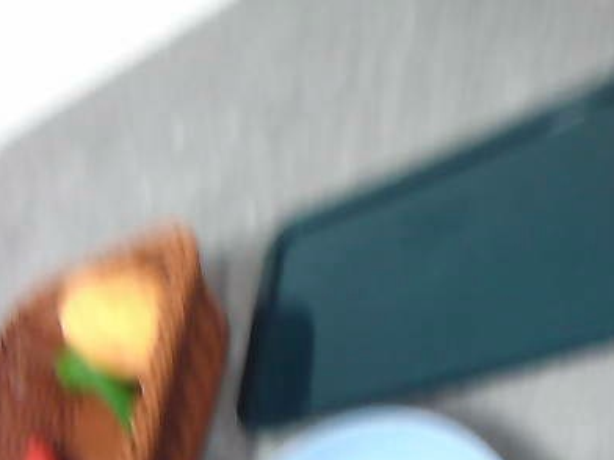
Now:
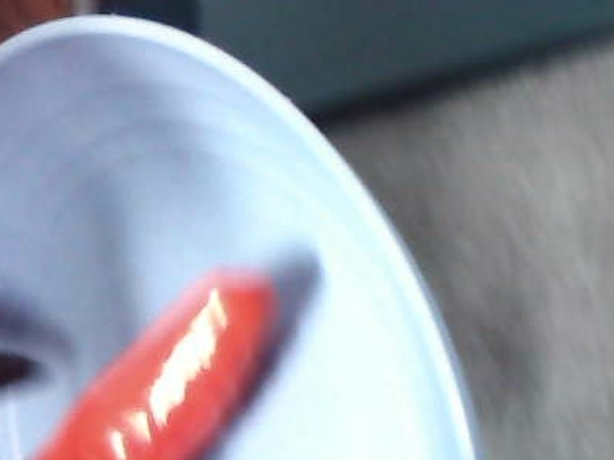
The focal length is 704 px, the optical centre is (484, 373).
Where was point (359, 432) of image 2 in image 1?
out of view
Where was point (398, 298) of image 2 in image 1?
out of view
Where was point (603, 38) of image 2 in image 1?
[604, 345]
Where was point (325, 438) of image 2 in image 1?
out of view
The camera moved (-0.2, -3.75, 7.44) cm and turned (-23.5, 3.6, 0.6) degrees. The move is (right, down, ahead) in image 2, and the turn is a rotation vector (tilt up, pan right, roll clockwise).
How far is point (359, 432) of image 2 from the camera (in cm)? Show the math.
In image 1: out of view, so can't triangulate
Depth by eye ≈ 16.3 cm
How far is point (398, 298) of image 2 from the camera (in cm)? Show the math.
In image 1: out of view, so can't triangulate
Depth by eye ≈ 14.9 cm
